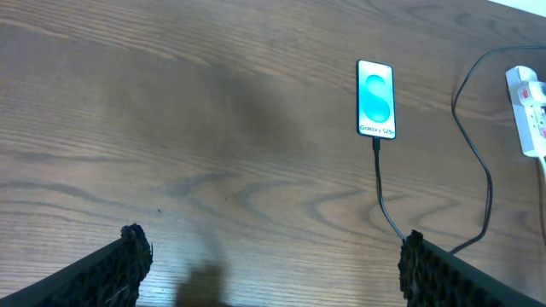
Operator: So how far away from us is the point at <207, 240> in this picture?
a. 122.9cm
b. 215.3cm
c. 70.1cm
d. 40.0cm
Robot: d.
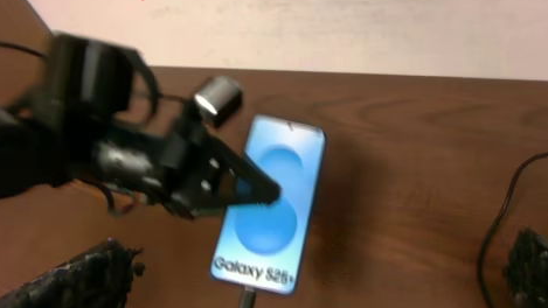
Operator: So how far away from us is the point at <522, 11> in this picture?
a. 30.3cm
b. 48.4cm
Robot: b.
